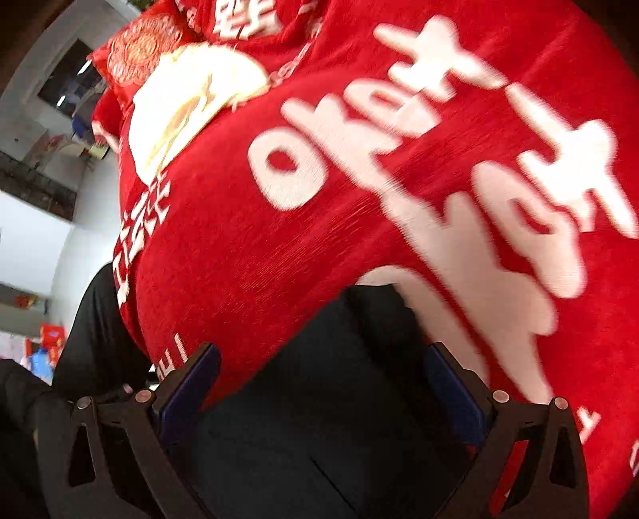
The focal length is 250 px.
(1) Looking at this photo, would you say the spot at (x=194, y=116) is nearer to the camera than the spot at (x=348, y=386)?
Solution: no
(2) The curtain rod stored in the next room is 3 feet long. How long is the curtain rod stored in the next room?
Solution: The curtain rod is 3 feet long.
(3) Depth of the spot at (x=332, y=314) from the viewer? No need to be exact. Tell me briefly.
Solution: It's roughly 5 in from the lens.
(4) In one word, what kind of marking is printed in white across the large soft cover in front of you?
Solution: Lettering
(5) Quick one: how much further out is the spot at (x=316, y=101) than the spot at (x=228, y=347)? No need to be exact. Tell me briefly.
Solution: It's 3 in farther away.
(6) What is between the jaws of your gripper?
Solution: There is black fabric between my gripper's jaws.
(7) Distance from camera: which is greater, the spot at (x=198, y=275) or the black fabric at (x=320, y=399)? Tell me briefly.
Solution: It would be the spot at (x=198, y=275).
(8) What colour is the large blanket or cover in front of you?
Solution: Red with white markings
